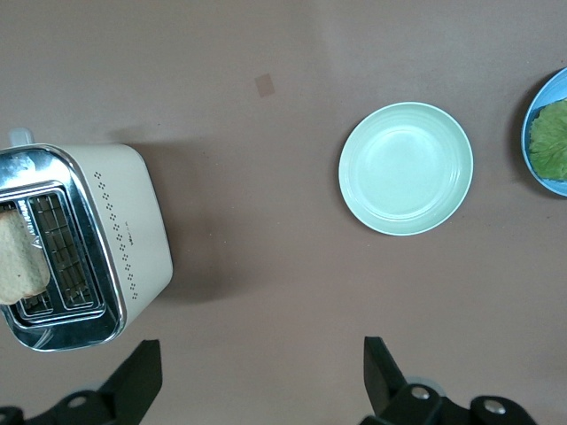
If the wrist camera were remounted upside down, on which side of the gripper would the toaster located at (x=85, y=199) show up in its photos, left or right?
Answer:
right
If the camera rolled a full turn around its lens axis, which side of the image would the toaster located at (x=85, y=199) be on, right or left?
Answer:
left
